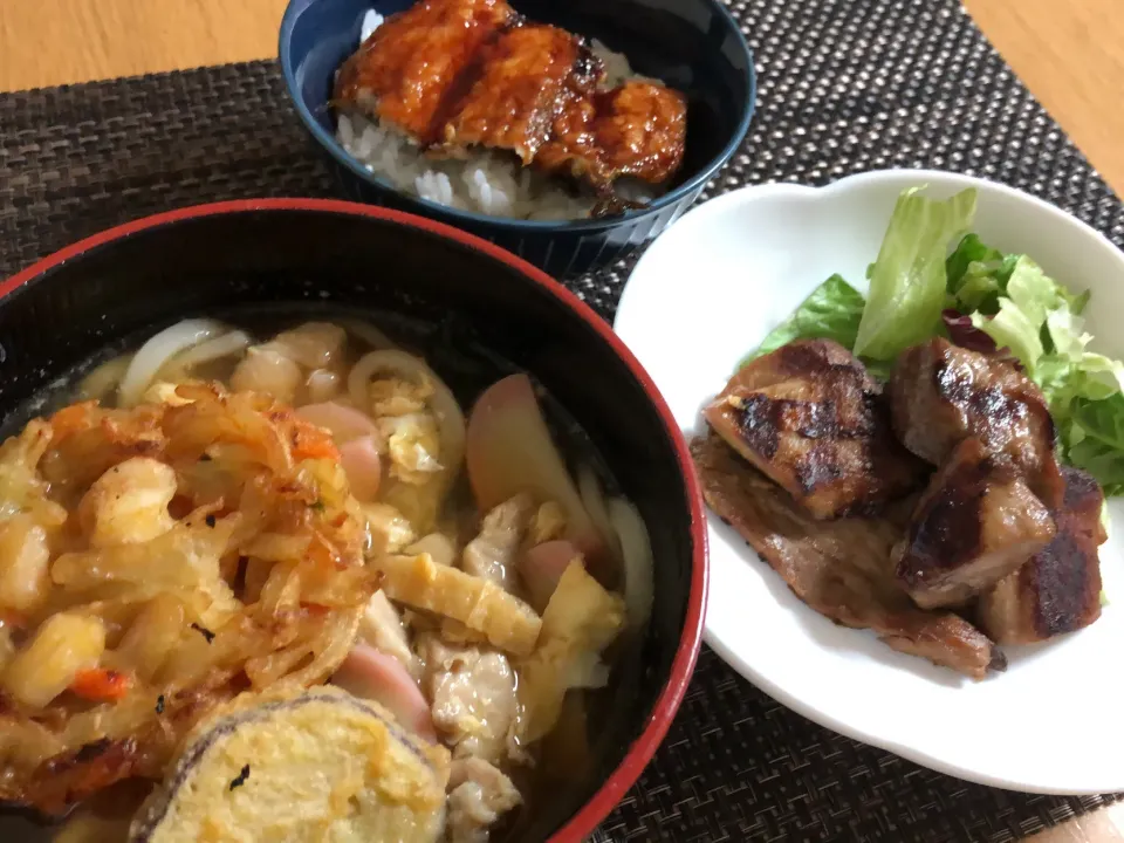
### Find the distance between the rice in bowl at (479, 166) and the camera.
roughly 34.5 cm

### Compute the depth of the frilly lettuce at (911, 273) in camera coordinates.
roughly 36.0 cm

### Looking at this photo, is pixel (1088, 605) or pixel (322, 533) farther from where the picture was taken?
pixel (1088, 605)

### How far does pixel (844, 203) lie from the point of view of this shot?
roughly 37.1 cm

